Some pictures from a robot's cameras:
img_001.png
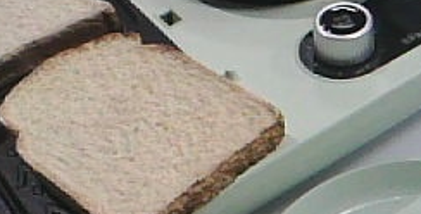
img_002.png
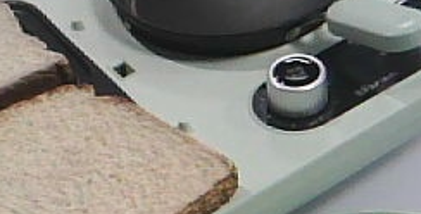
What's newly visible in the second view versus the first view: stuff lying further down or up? Up
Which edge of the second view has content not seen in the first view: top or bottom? Top
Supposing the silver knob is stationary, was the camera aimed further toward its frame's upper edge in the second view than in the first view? Yes
